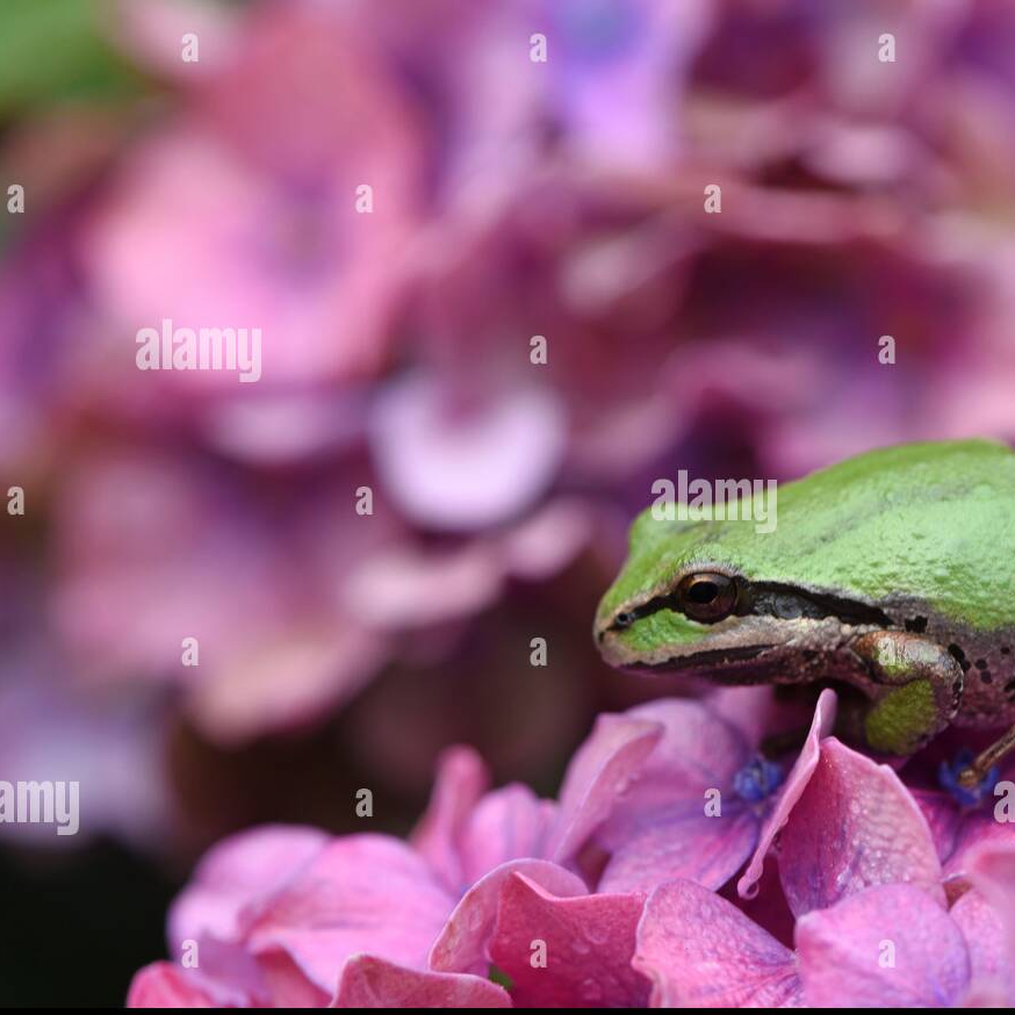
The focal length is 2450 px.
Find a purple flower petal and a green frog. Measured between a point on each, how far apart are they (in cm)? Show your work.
Purple flower petal: at (790, 790), depth ≈ 12.5 cm
Green frog: at (938, 594), depth ≈ 13.6 cm
Gap across the image ≈ 1.3 cm
Depth gap = 13.6 - 12.5 = 1.1 cm
Total distance = √(gap across the image² + depth gap²) = √(1.3² + 1.1²) = 1.7 cm
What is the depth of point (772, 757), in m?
0.140
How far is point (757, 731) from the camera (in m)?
0.144
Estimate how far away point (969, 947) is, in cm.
11.9
